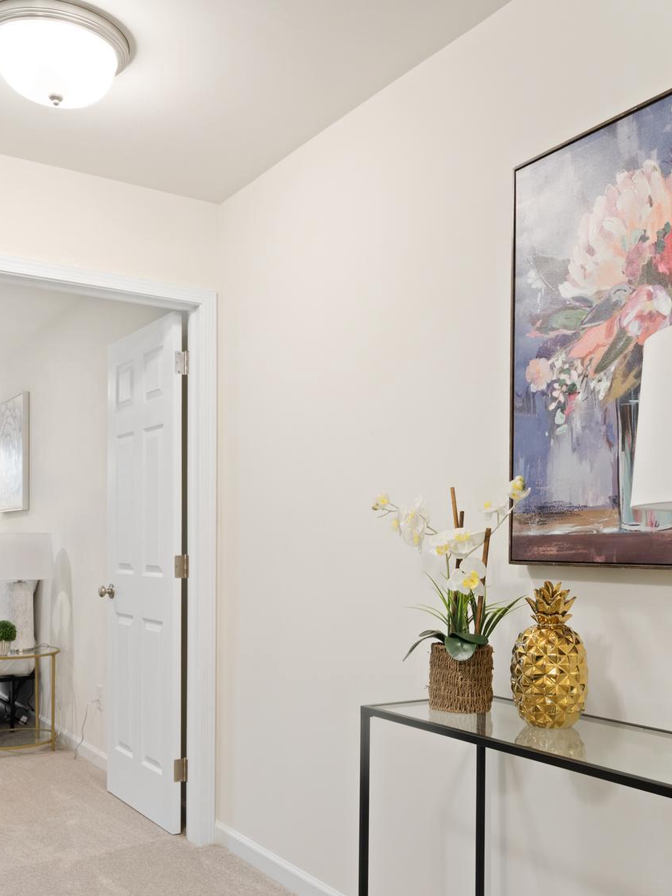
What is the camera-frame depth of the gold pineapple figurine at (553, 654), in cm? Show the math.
Edge pixels: (548, 581), (548, 728)
Actual span across the view ~ 28.8 cm
Span in pixels = 728 - 581 = 147 px
Focal length ~ 870 px
Depth = focal length * actual span / span in pixels = 870 * 28.8 / 147 = 170.4 cm
